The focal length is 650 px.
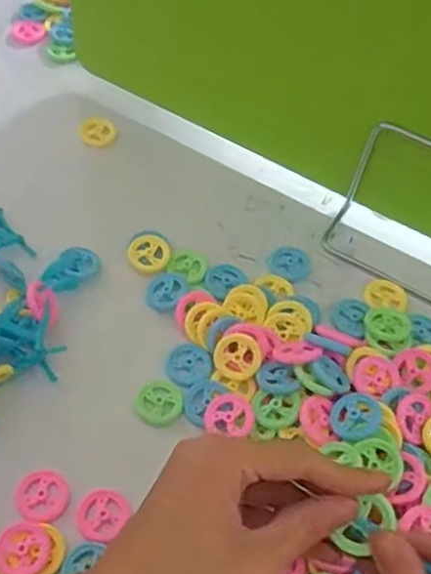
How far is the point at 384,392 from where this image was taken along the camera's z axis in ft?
1.31

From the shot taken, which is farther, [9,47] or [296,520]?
[9,47]

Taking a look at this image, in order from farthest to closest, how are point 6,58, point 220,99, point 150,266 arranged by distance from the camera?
point 220,99 → point 6,58 → point 150,266

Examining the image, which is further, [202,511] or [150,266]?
[150,266]

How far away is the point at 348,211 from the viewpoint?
1.674 ft

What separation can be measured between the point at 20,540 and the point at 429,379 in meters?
0.27

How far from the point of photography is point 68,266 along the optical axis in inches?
17.44

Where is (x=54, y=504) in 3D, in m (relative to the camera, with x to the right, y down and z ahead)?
(-0.091, 0.123, 0.358)

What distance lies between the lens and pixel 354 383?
0.40 m

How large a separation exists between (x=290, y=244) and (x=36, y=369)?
0.21 m

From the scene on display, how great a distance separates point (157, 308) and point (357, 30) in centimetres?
38.1

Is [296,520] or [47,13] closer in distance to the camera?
[296,520]

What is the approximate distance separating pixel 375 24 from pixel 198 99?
0.19m

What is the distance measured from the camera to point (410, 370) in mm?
424

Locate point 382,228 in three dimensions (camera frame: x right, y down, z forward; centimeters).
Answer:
(12.6, -4.3, 50.4)

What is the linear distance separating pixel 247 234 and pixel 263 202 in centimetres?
3.9

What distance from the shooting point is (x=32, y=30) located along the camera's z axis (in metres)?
0.61

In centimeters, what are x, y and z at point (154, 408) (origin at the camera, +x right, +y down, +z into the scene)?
(-3.8, 7.6, 39.9)

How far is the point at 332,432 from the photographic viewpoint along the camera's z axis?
38.3cm

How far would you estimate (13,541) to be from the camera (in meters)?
0.34

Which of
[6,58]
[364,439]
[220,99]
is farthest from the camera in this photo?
[220,99]

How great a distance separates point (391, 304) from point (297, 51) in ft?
1.04

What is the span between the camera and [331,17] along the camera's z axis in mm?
648
